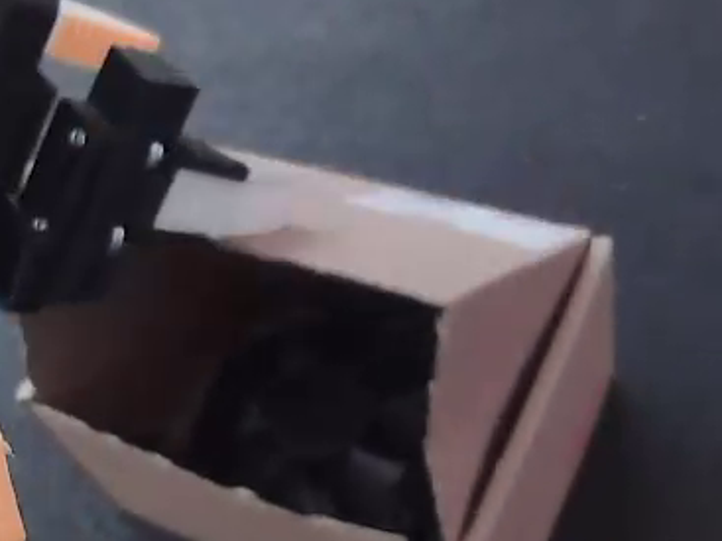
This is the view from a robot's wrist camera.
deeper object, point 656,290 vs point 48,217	Point 656,290
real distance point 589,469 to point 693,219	5.2 inches
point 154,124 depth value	10.5 inches
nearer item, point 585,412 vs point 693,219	Point 585,412
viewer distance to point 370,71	22.3 inches
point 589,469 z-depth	15.9 inches
